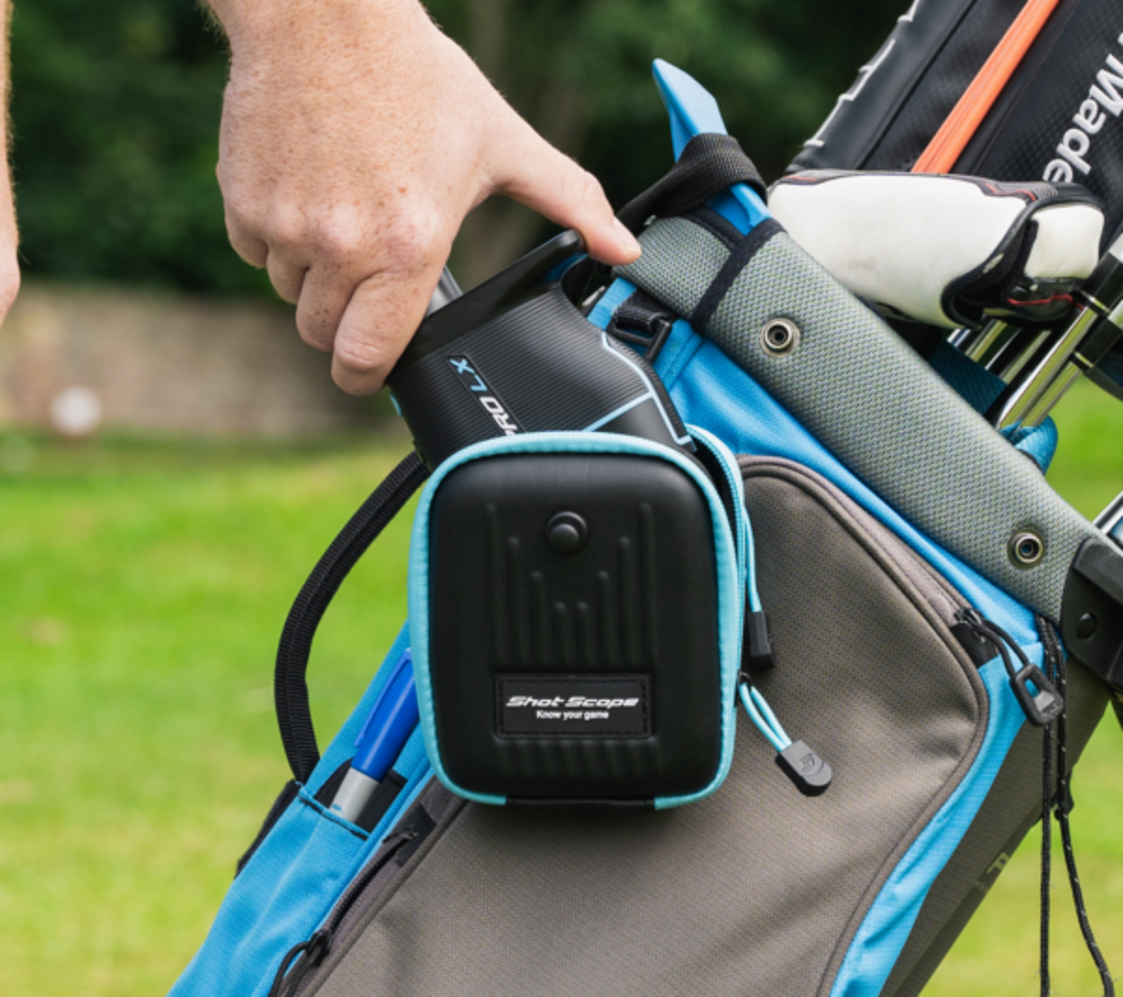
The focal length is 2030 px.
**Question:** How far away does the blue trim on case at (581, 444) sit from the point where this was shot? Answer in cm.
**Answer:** Around 68.0 centimetres.

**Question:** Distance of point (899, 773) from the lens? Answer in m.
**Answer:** Around 0.722 metres.

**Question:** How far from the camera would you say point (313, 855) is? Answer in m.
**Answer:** Around 0.781 metres.

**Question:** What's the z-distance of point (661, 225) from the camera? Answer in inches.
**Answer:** Around 30.4 inches.

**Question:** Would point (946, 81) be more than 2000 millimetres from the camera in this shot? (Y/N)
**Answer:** N.

